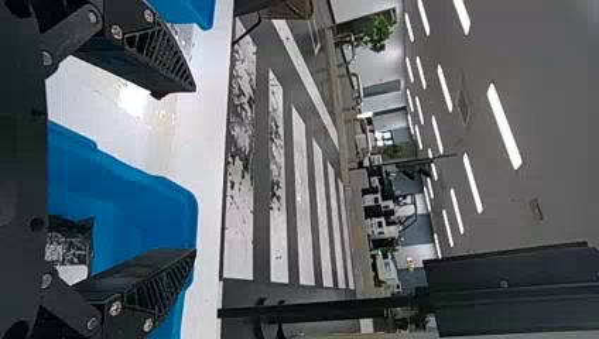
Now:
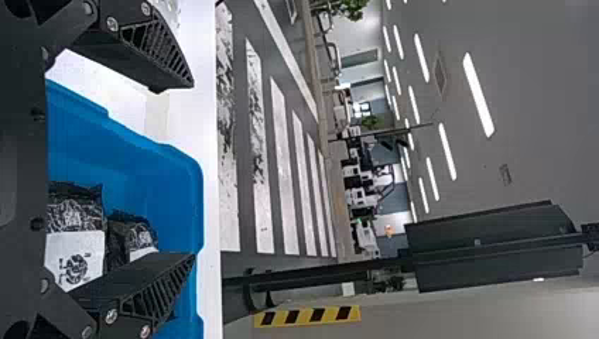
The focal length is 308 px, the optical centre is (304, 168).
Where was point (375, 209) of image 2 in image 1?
[396, 240]
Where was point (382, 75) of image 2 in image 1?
[404, 104]
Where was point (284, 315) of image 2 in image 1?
out of view
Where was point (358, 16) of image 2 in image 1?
[380, 47]
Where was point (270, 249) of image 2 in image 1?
[284, 278]
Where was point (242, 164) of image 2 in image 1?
[259, 190]
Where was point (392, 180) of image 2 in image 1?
[414, 210]
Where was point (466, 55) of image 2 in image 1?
[491, 86]
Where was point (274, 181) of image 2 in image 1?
[292, 208]
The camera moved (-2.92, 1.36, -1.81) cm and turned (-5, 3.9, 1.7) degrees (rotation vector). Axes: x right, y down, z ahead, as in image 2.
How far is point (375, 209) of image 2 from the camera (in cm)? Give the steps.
Same point in image 1: (396, 240)
Lens distortion: small
Without the rotation = (396, 240) rotated by (5, -3.9, -1.7) degrees = (374, 209)
Parallax in x = 374 − 375 = -1 px, too small to triangulate
Depth by eye ≈ 909.7 cm
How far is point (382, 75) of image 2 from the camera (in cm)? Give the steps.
Same point in image 1: (404, 104)
Lens distortion: small
Without the rotation = (404, 104) rotated by (5, -3.9, -1.7) degrees = (381, 74)
Parallax in x = 381 − 382 = -1 px, too small to triangulate
Depth by eye ≈ 804.5 cm
